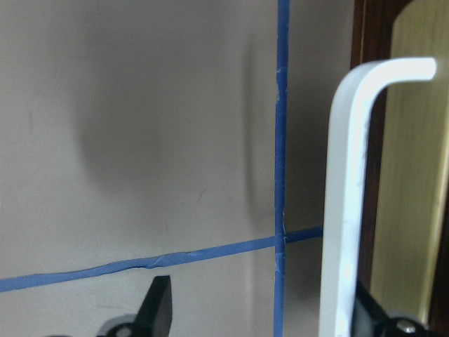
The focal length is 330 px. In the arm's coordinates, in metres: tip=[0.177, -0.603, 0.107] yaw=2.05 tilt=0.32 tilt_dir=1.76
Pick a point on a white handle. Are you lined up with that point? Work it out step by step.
White handle: pixel (343, 210)
Spot straight below the gripper: (200, 214)
Gap right in the image ≈ 0.030 m
Gap up in the image ≈ 0.044 m
Image right, in the arm's axes = (cos(yaw), sin(yaw)) = (cos(2.05), sin(2.05)) = (-0.461, 0.887)
Image up, in the arm's axes = (-sin(yaw), cos(yaw)) = (-0.887, -0.461)
Move = gap right × image right + gap up × image up = 0.030 × (-0.461, 0.887) + 0.044 × (-0.887, -0.461) = (-0.053, 0.006) m
New position = tip + move = (0.177, -0.603) + (-0.053, 0.006) = (0.124, -0.597) m
Length of the move = √((-0.053)² + 0.006²) = 0.053 m
Lined up (within 0.02 m)? 0.053 ≥ 0.02, so no
